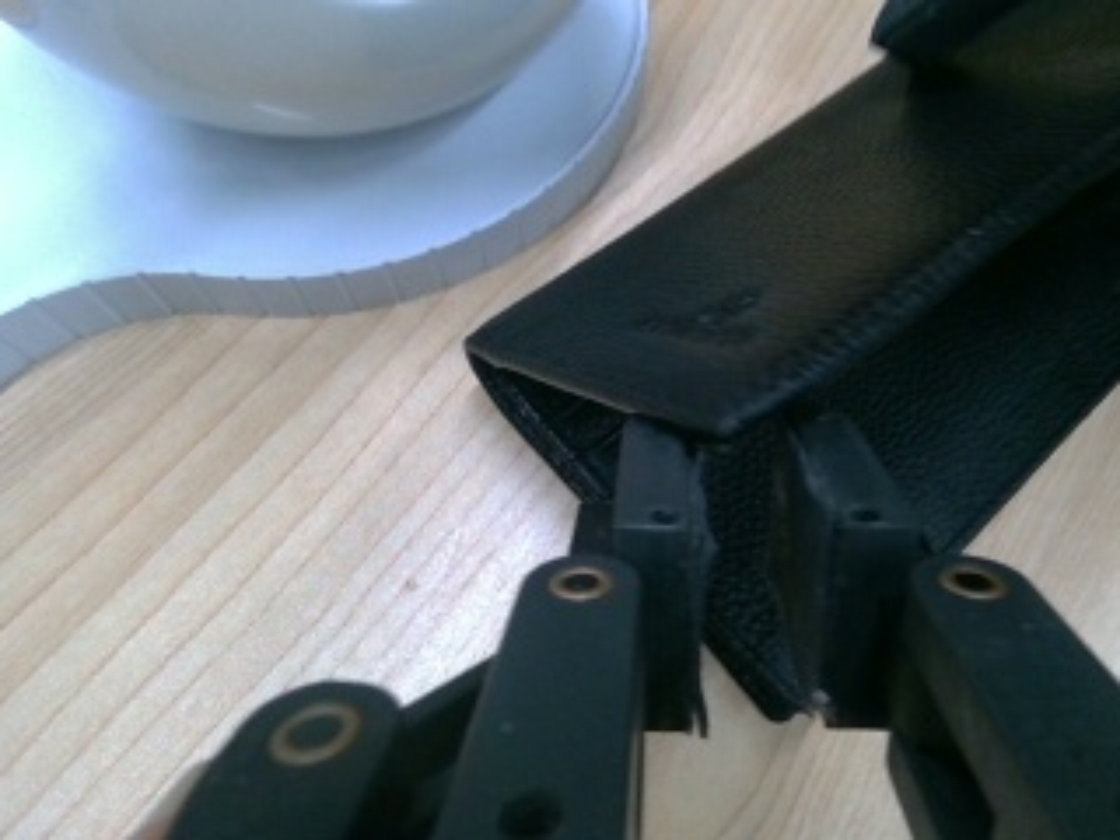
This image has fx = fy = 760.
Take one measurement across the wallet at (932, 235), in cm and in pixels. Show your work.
Real size ≈ 9.4 cm
Opposite edges: (820, 106), (1087, 412)
Size in the image = √((1087 - 820)² + (412 - 106)²) = 406 px
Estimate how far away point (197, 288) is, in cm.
16.3
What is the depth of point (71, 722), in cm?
13.7
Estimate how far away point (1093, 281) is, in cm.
18.6
